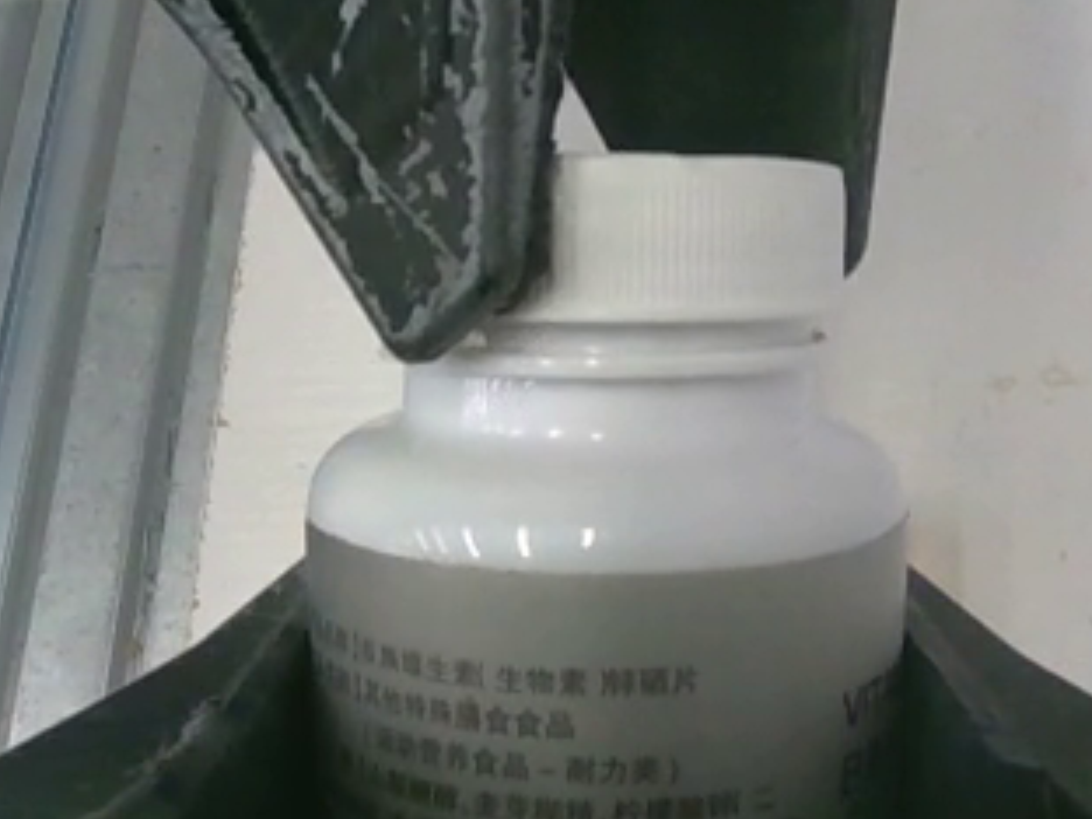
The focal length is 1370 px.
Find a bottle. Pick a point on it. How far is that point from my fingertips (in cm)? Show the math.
Where the fingertips would meet: pixel (611, 577), depth ≈ 14.9 cm
Bottle: pixel (607, 579), depth ≈ 9.2 cm
Forward = object depth - fingertip depth = 9.2 - 14.9 = -5.7 cm
Right of the fingertips ≈ 0.0 cm
Down from the fingertips ≈ -0.7 cm
Straight-line distance = √(forward² + right² + down²) = √((-5.7)² + 0.0² + (-0.7)²) = 5.7 cm
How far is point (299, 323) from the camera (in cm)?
33.8
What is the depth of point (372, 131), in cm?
9.3
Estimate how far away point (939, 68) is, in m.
0.348
